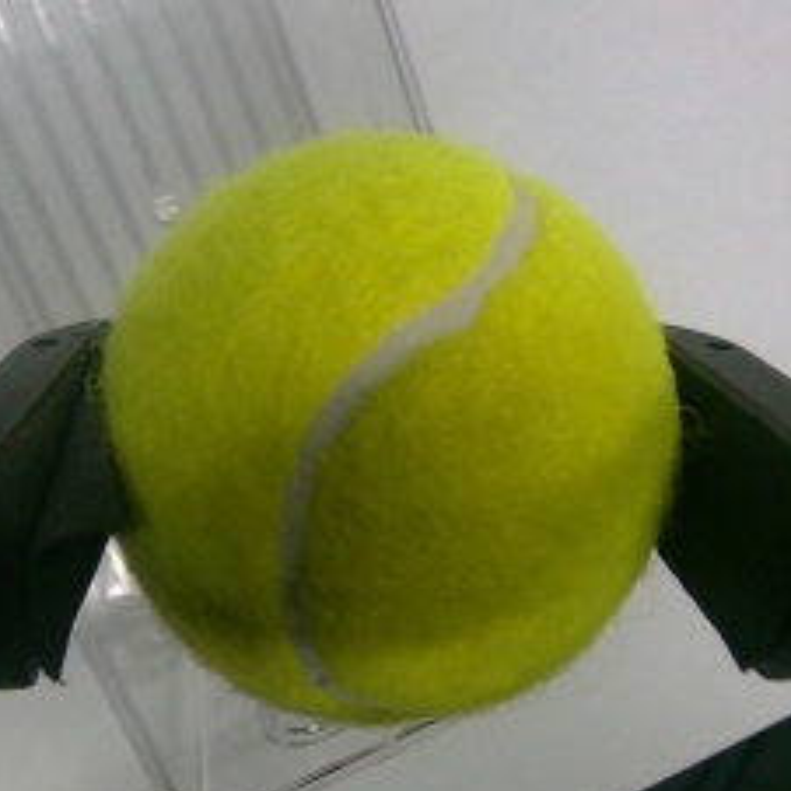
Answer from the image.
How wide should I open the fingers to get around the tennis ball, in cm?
Approximately 5.2cm.
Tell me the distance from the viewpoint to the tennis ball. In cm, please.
Approximately 5.9cm.
